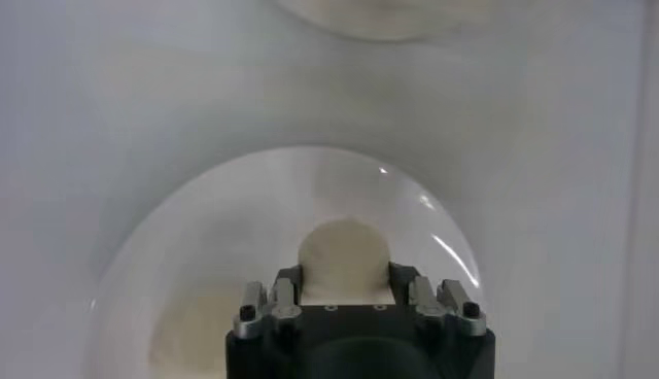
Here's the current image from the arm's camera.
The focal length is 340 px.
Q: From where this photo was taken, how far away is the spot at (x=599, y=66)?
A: 0.346m.
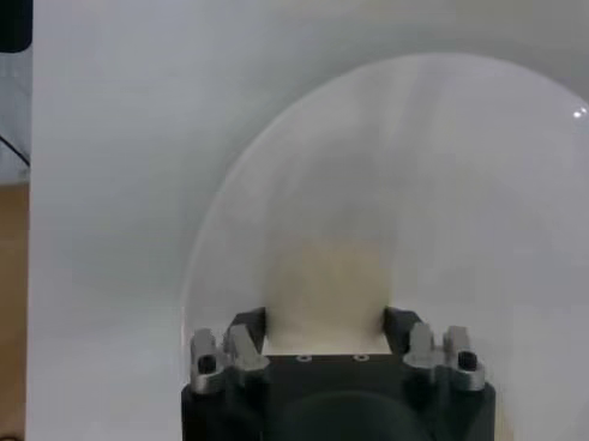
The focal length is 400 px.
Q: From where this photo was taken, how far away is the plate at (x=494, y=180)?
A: 0.246m.
